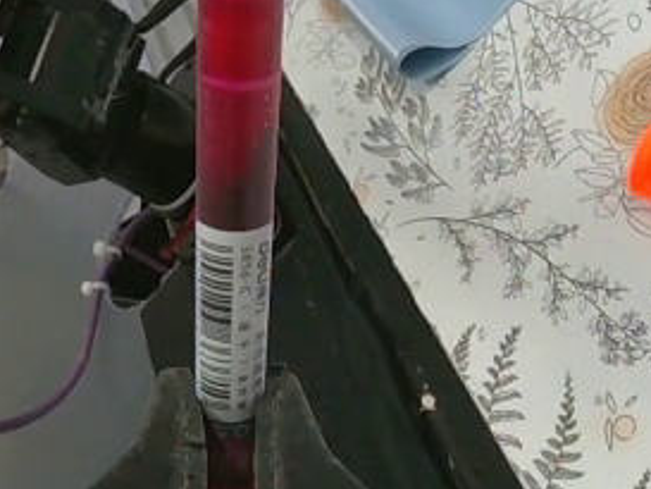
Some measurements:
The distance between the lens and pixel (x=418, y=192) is 39.8 centimeters.
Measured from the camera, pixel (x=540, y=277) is 33.5 centimeters away.
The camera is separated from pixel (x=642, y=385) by 29.1 centimeters.
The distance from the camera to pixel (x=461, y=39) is 41.3 centimeters.
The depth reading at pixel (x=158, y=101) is 48.3 centimeters.
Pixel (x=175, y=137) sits 48.5 centimeters from the camera.
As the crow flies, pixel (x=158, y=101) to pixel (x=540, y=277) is 23.5 centimeters.
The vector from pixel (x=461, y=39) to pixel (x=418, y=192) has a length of 7.1 centimeters.
